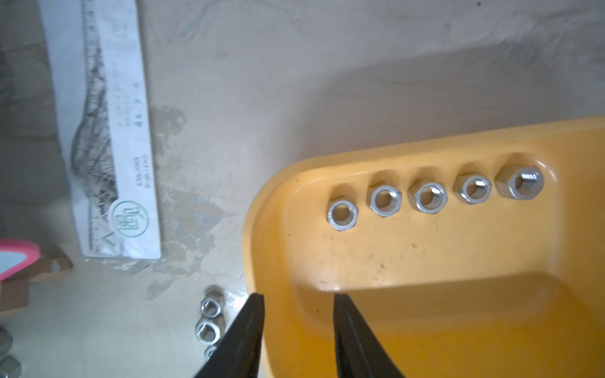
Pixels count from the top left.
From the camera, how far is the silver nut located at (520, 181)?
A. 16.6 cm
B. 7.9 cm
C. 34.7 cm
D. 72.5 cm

A. 16.6 cm

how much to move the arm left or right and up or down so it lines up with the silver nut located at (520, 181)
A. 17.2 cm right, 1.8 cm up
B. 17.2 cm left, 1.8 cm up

A. 17.2 cm right, 1.8 cm up

